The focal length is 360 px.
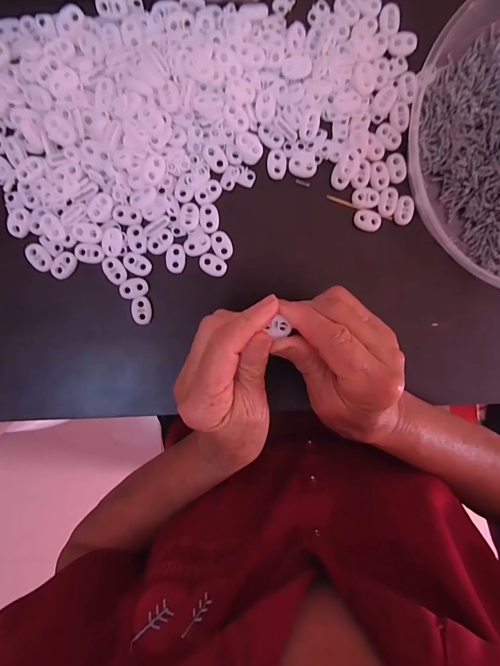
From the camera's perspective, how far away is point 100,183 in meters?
0.276

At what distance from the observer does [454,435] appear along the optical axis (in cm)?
28.2

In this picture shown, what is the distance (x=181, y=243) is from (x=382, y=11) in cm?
23.9

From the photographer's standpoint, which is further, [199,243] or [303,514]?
[199,243]

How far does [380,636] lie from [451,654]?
30 mm

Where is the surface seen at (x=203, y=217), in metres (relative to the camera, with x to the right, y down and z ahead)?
(-0.037, -0.093, 0.287)

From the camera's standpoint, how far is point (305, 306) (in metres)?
0.223

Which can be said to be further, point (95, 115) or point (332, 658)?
point (95, 115)

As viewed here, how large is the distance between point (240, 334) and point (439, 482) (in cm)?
20.6

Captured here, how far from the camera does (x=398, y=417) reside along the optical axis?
10.36 inches

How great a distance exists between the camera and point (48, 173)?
26.9 cm

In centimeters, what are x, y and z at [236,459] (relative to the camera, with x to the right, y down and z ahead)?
(-0.9, 8.7, 24.7)

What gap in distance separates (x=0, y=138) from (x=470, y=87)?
14.36 inches

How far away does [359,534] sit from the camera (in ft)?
0.805

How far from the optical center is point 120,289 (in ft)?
0.948

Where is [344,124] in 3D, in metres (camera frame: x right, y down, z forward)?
(0.075, -0.166, 0.285)

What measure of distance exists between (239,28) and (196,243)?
156mm

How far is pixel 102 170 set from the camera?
0.882 feet

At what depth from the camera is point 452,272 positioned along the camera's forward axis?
31.3cm

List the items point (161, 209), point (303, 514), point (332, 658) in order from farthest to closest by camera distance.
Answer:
1. point (161, 209)
2. point (303, 514)
3. point (332, 658)

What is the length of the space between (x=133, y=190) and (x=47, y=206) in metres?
0.067

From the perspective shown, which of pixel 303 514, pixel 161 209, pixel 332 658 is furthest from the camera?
pixel 161 209

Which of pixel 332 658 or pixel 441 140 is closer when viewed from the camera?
pixel 332 658
